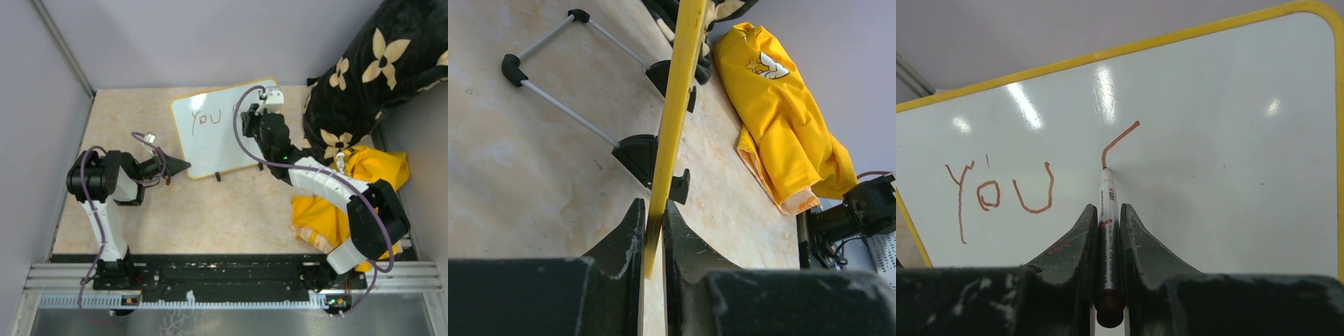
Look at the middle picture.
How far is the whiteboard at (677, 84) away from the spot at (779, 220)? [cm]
43.9

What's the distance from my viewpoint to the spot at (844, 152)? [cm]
59.4

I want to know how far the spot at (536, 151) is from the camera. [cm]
19.4

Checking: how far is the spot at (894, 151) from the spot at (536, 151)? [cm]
90.8

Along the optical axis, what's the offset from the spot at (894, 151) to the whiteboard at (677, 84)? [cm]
-71.8

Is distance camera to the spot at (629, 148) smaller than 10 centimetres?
No.

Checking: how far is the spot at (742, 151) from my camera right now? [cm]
50.0

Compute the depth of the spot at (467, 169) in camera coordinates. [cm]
15.4

